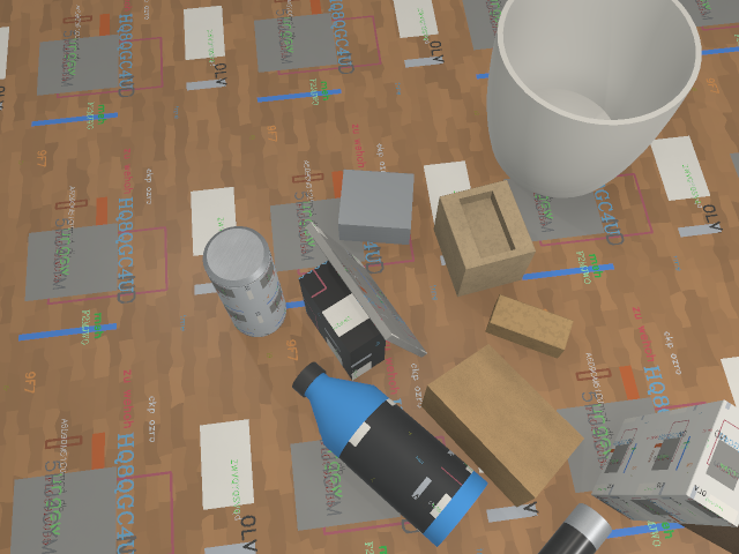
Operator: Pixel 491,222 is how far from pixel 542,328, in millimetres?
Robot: 107 mm
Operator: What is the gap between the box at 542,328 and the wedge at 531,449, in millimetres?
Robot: 10 mm
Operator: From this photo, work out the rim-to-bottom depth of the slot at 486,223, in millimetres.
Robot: 14 mm
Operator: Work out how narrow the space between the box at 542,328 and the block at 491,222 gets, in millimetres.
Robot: 17 mm
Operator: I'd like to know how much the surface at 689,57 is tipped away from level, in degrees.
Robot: 89°
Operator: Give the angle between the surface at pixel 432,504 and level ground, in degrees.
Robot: 26°
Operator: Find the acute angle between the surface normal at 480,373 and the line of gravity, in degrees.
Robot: 41°
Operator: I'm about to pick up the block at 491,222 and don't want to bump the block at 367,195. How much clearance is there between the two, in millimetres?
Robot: 24 mm
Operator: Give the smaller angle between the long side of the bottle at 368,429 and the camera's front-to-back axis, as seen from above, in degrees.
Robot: 49°
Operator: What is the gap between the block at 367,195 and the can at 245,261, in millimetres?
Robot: 81 mm
